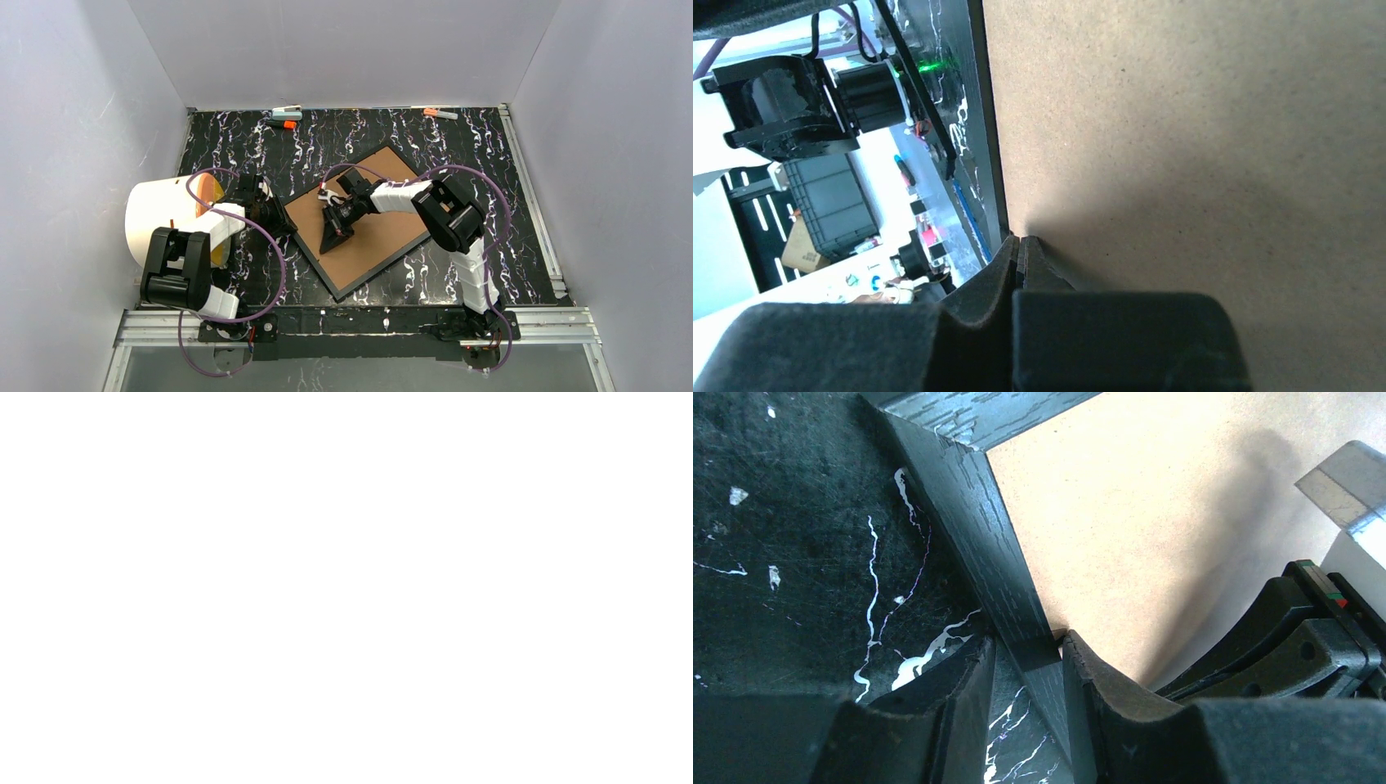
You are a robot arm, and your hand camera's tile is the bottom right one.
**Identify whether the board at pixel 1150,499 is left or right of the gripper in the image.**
right

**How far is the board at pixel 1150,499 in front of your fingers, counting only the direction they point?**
30 mm

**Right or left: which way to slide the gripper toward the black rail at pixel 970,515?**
left

